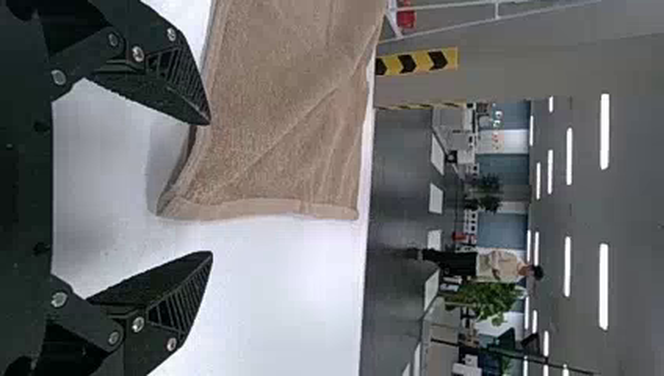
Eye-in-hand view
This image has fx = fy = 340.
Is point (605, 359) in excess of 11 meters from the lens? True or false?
false
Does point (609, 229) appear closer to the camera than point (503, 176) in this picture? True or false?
true
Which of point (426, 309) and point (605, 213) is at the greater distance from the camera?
point (426, 309)
